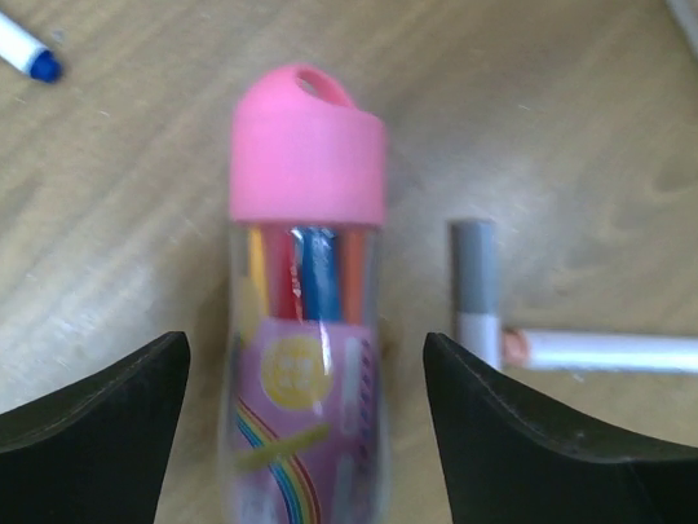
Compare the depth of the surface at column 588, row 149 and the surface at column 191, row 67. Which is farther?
The surface at column 588, row 149
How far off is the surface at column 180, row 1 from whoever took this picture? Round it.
15 cm
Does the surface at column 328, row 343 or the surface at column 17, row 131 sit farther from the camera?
The surface at column 17, row 131
